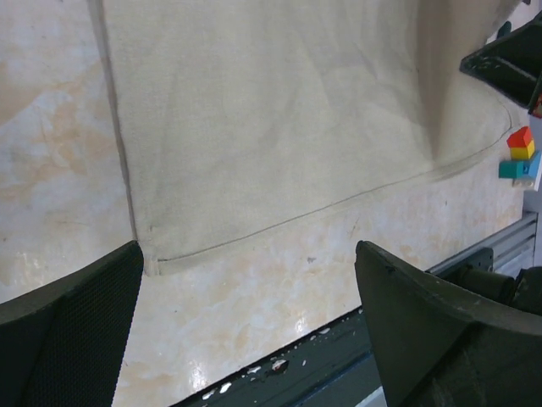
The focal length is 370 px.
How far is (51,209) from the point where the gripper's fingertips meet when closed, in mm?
143

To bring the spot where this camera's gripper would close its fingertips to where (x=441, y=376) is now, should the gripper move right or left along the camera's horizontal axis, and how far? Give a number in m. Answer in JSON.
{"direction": "right", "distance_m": 0.048}

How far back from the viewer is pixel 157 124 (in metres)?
0.250

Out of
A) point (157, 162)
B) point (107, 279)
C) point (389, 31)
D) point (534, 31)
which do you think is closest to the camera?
point (107, 279)

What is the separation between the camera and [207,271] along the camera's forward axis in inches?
11.49

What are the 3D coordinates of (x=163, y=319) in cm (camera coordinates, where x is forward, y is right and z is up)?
(27.3, -8.2, -8.8)

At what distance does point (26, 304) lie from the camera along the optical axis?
0.264ft

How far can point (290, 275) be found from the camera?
35.1 centimetres

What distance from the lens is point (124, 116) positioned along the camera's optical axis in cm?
23.5

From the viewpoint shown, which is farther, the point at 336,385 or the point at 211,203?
the point at 336,385

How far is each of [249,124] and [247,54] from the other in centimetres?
5.4

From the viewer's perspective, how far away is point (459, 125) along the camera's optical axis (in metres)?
0.517

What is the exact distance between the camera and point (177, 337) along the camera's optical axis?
0.282 metres

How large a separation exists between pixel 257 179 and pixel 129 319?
0.638 ft

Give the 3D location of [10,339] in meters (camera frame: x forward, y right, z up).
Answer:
(0.064, -0.048, -0.025)

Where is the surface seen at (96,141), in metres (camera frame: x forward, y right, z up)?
(0.226, -0.112, 0.040)

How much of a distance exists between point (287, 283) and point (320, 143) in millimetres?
137

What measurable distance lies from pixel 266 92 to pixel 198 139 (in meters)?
0.075

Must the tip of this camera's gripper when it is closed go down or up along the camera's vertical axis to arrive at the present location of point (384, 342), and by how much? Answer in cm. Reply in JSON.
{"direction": "down", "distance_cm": 2.5}

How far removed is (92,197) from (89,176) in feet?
0.045

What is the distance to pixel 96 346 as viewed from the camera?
10.1 centimetres

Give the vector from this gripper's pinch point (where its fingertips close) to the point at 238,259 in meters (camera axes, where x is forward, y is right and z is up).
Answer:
(0.160, -0.019, -0.028)

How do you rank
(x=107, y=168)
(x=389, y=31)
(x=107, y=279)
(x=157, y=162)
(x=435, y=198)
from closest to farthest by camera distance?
(x=107, y=279), (x=107, y=168), (x=157, y=162), (x=389, y=31), (x=435, y=198)

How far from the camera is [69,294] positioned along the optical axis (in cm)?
8.7

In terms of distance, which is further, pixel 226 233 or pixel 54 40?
pixel 226 233

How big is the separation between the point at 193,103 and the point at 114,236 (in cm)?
11.0

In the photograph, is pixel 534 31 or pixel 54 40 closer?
pixel 54 40
